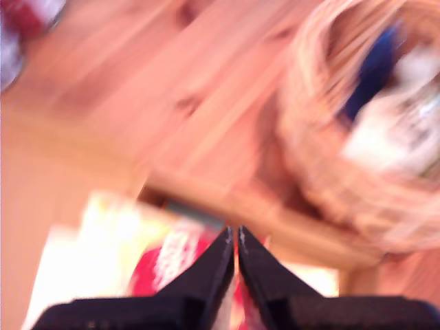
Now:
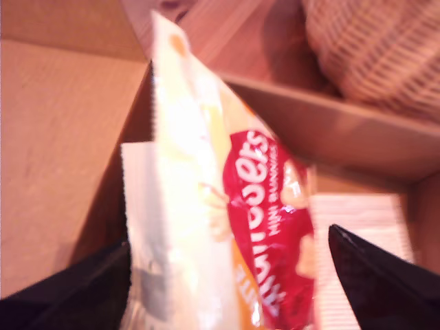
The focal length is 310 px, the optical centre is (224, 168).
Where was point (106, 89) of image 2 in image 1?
[126, 189]
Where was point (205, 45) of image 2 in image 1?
[214, 132]
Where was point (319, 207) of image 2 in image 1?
hidden
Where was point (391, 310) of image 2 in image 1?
on the gripper
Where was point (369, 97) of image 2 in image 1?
[320, 200]
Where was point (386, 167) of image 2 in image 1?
[334, 254]
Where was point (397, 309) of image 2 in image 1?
on the gripper
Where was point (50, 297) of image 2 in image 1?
on the gripper
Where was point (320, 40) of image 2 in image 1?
[289, 149]
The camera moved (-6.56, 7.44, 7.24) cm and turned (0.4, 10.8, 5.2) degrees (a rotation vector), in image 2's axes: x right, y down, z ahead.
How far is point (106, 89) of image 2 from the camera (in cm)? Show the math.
Match in image 1: (126, 189)
Lens distortion: small
With the camera's turn undone = (126, 189) rotated by (-0.4, -10.8, -5.2) degrees = (59, 205)
Shift in y = 205 - 89 = 116 px
Pixels from centre = 205 - 168 = 37 px
Depth = (focal length * move down - pixels from centre * move ahead) / shift = (310 * 7.44 - 37 * 7.24) / 116 = (2306.4 - 267.88) / 116 = 2038.52 / 116 = 17.6 cm
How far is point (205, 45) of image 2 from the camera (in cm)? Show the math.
Match in image 1: (214, 132)
Lens distortion: small
With the camera's turn undone = (214, 132) rotated by (-0.4, -10.8, -5.2) degrees = (151, 137)
Shift in y = 137 - 45 = 92 px
Pixels from centre = 137 - 168 = -31 px
Depth = (focal length * move down - pixels from centre * move ahead) / shift = (310 * 7.44 - (-31) * 7.24) / 92 = (2306.4 - (-224.44)) / 92 = 2530.84 / 92 = 27.5 cm
